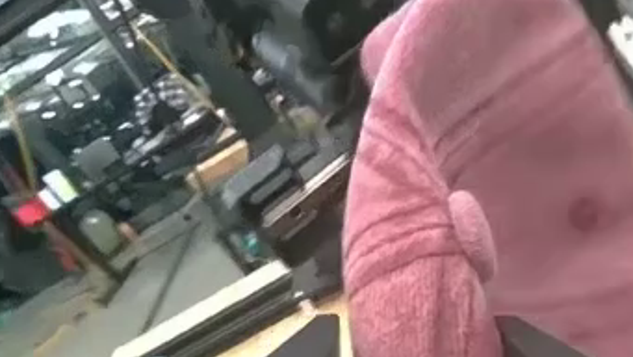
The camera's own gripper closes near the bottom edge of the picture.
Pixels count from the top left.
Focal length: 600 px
### Could you estimate how far the top button @ (470, 231) is from the camera?
(A) 9.6 centimetres (B) 4.8 centimetres
A

### Gripper needs to face the top button @ (470, 231). What's the shift across and up/down?
(A) right 0.7 centimetres, then down 2.4 centimetres (B) right 0.7 centimetres, then up 2.4 centimetres
B

